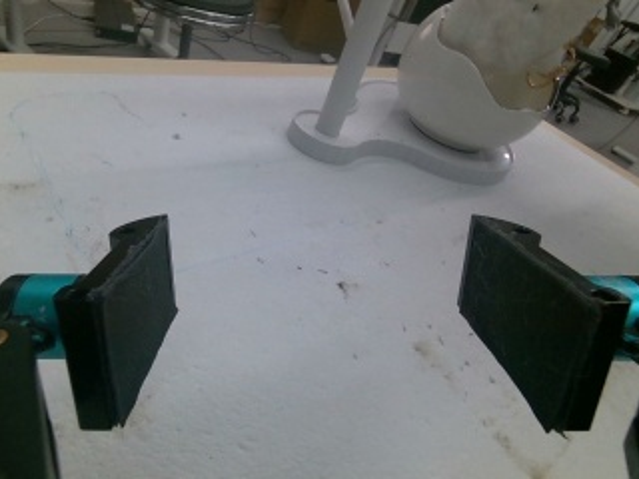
In this image, the depth of pixel (426, 124) is roughly 392 millimetres.
In this image, the depth of pixel (34, 78) is roughly 284 millimetres.
Along the camera's viewing axis, pixel (618, 48) is 3740 millimetres out.
The distance between the lens and pixel (108, 122) is 276 millimetres.
Of pixel (32, 22) and pixel (178, 78), the camera is closer to pixel (178, 78).
